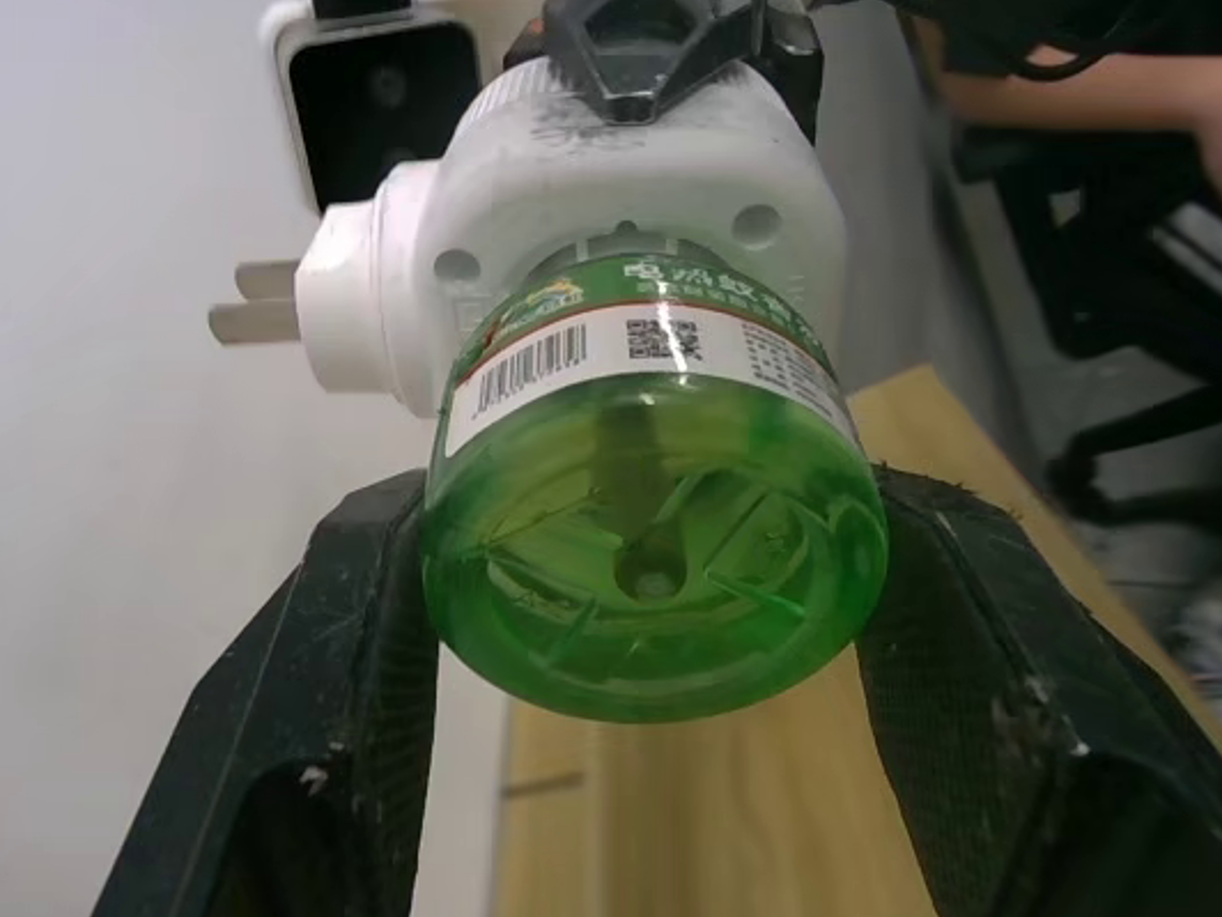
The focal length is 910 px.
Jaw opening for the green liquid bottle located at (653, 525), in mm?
The span of the green liquid bottle located at (653, 525) from edge to edge is 37 millimeters.
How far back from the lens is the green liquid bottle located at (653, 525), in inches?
The distance from the camera to the green liquid bottle located at (653, 525) is 3.0 inches.
